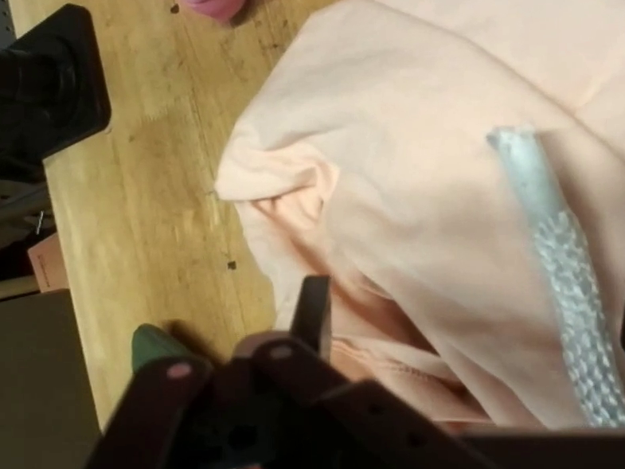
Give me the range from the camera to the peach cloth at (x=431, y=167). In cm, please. 18.2
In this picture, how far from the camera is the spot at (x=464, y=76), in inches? 6.9
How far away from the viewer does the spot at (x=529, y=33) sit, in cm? 17.0
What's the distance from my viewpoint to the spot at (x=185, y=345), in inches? 13.4
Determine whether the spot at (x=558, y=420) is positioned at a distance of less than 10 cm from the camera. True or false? false
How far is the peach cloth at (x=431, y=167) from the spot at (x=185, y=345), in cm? 21.0
